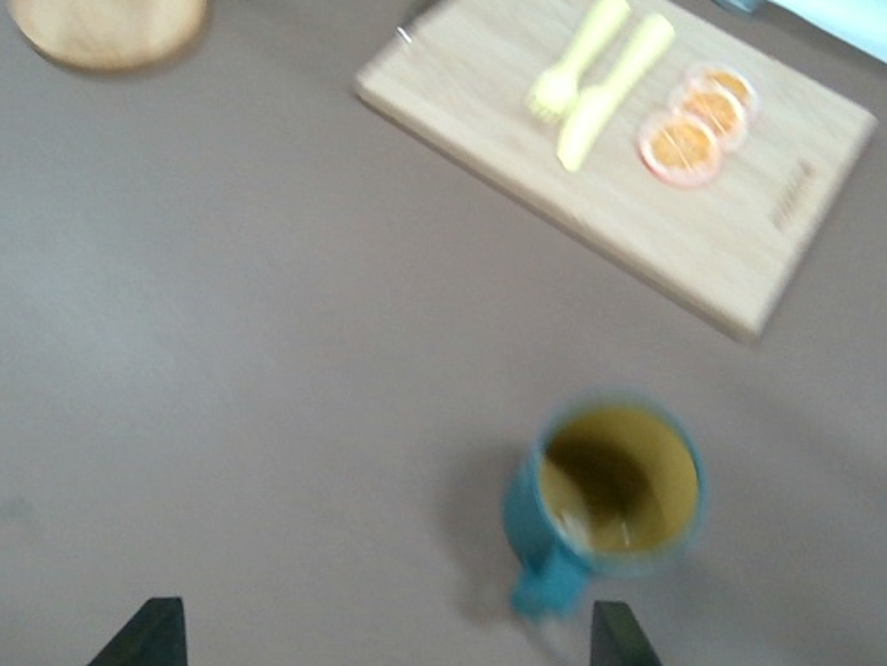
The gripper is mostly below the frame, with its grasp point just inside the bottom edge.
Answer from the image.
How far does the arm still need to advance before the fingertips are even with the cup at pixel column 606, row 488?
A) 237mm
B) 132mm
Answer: A) 237mm
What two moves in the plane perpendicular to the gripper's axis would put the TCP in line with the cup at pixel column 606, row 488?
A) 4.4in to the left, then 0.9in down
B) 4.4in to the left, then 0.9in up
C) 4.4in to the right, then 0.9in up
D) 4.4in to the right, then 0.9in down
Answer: D) 4.4in to the right, then 0.9in down
